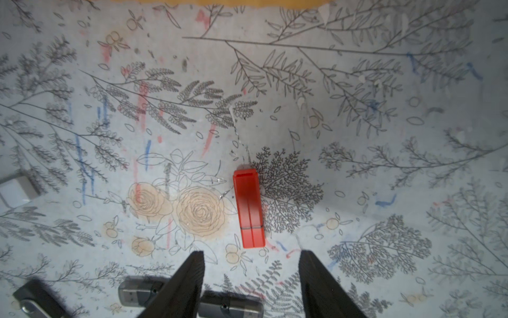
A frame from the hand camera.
Query: vertical distance from gripper axis to the red drive at pixel (246, 180) (gripper frame) (metres)? A rough figure will do.
Result: 0.02 up
Query: how much further forward from the fingertips to the red drive at pixel (246, 180)
Report lengths in metres. A rough figure will do.
Result: 0.04
